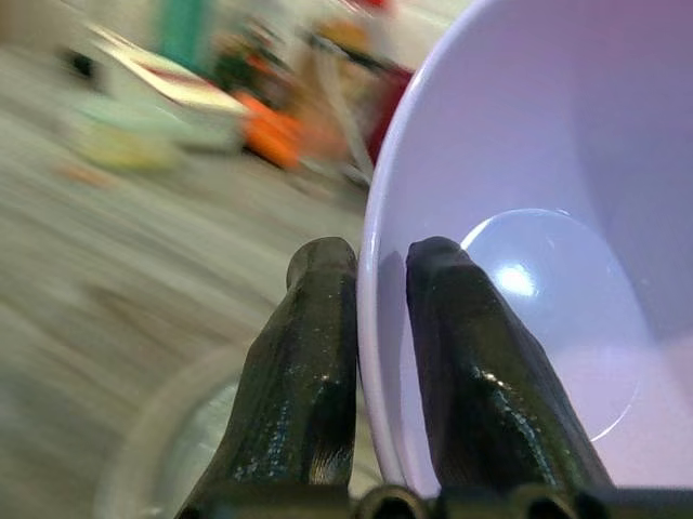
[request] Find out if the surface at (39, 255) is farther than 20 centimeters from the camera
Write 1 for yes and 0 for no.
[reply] 1
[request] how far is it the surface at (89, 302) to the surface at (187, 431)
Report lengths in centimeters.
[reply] approx 9.6 centimeters
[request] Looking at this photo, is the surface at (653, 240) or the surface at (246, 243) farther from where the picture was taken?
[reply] the surface at (246, 243)
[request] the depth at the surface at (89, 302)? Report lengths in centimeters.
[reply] 22.5 centimeters, roughly.
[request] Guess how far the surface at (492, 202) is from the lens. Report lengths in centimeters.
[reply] Looks like 11.9 centimeters.
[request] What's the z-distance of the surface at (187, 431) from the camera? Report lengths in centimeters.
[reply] Somewhere near 17.7 centimeters.
